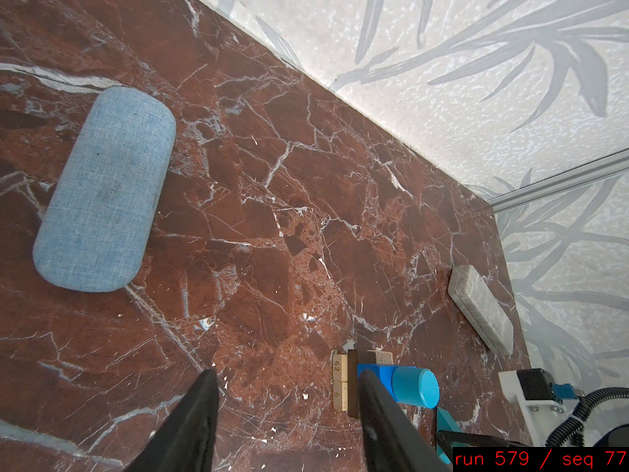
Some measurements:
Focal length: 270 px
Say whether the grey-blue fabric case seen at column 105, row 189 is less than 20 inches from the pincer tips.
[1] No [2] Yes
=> 2
